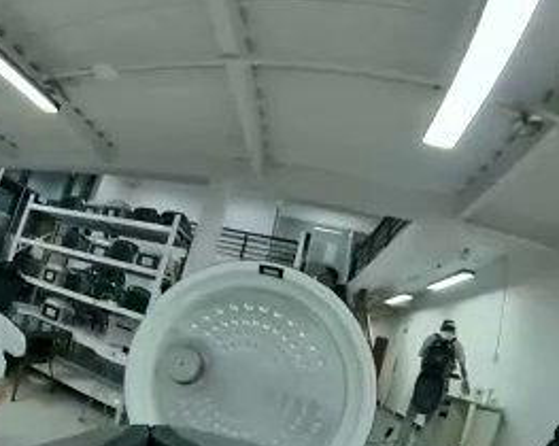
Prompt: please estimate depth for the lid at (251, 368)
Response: Approx. 0.32 metres.

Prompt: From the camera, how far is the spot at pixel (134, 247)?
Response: Approx. 2.86 metres.

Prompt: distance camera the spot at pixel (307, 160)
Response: Approx. 3.28 metres.

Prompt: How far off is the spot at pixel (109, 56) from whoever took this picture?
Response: Approx. 2.14 metres.

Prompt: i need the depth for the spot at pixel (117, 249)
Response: Approx. 2.84 metres.

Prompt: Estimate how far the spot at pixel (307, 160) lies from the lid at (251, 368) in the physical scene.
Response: Approx. 3.07 metres.

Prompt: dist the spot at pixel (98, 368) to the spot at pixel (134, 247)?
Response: Approx. 1.44 metres.

